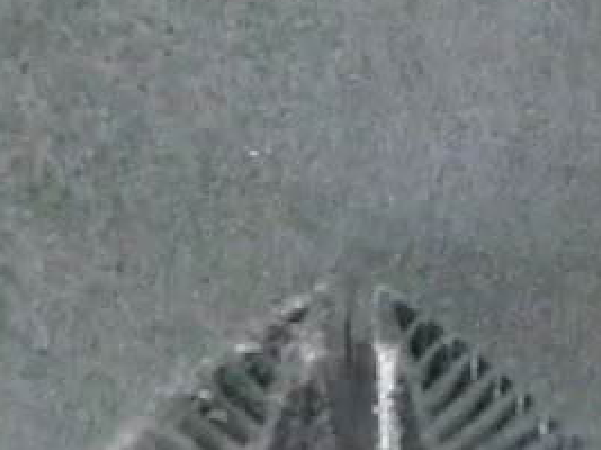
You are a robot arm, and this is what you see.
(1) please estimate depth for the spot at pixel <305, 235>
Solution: ~140 mm
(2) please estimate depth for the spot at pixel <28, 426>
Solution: ~136 mm
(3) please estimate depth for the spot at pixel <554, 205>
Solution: ~140 mm
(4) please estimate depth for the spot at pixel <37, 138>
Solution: ~138 mm
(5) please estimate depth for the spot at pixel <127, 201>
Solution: ~138 mm
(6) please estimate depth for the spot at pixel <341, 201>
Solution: ~140 mm
